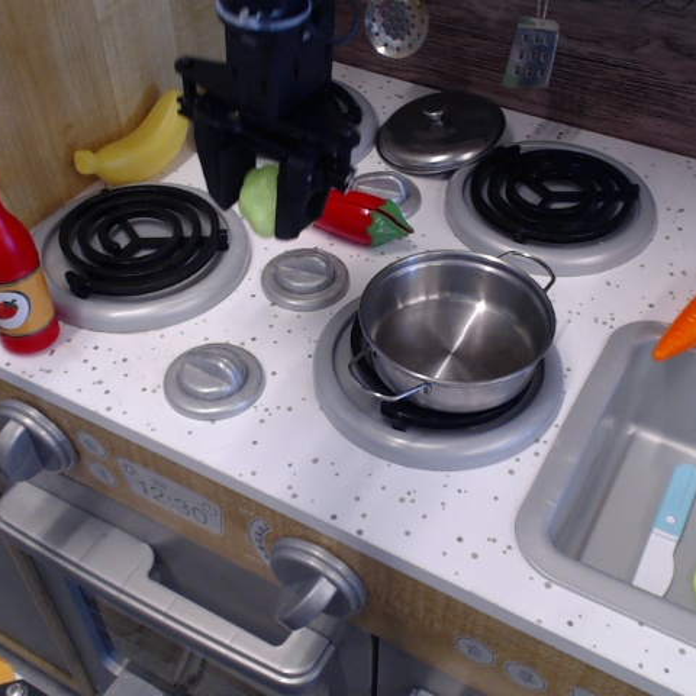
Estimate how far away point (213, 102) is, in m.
0.42
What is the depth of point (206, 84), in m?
0.41
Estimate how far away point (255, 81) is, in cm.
38.6
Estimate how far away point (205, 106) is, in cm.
42.1
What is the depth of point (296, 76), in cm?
39.2
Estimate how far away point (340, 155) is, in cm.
39.7
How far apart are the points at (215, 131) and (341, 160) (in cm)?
6.7
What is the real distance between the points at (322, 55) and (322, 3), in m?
0.03
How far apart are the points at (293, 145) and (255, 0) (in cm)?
7.2
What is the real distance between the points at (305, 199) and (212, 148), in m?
0.05
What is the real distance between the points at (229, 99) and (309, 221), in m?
0.07
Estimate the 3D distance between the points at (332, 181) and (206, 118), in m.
0.07
